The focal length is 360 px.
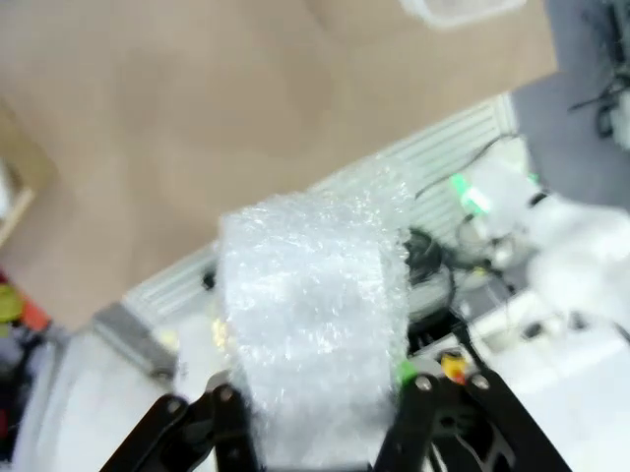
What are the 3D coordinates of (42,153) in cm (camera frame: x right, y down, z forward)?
(-45.0, -14.4, 44.8)

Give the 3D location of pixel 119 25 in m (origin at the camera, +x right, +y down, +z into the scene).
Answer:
(-0.283, -0.309, 0.386)

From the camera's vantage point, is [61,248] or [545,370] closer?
[61,248]

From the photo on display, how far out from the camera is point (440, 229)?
859 mm

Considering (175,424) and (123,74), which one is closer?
(175,424)

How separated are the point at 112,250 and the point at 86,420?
4.403ft

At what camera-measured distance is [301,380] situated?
3.90 inches

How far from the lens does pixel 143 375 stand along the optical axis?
6.167ft

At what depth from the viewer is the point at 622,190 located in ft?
6.723

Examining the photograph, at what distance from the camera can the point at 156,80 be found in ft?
1.458

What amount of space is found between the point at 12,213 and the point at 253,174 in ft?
1.327

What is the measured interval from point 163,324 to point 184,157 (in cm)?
51.6

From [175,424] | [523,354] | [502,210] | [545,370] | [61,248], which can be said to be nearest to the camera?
[175,424]

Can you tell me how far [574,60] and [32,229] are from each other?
7.976ft

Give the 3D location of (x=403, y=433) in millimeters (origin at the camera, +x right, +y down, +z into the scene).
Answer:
(23, 51, 85)

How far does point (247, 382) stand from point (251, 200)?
0.500 m

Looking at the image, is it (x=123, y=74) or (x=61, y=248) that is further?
(x=61, y=248)

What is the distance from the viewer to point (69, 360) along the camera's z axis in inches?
60.91

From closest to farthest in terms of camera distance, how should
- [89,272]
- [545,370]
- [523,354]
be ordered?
[89,272] < [545,370] < [523,354]

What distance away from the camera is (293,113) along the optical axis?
517 millimetres

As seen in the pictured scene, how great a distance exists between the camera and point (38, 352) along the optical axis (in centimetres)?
169.6

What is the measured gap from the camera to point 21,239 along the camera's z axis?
51.0cm

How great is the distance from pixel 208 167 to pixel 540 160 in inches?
77.61
